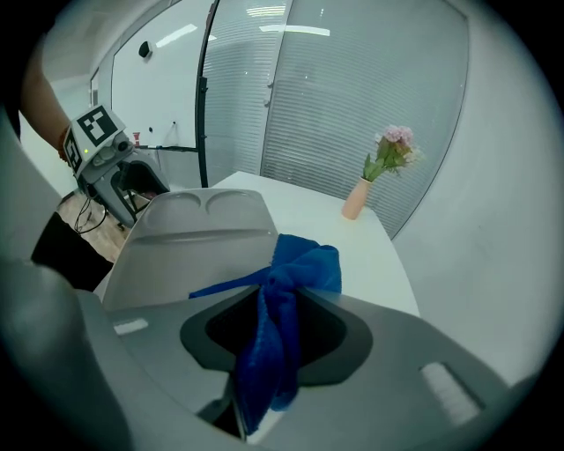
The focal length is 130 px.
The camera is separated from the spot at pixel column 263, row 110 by 60.8 cm.
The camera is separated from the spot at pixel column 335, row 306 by 6.5 cm.
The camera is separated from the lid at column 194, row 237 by 13.9 cm.
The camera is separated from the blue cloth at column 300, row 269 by 10.5 cm.
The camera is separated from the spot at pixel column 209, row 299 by 6.9 cm.
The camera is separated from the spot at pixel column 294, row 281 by 10.2 cm.
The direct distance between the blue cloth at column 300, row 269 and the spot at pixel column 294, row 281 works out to 1.1 cm.
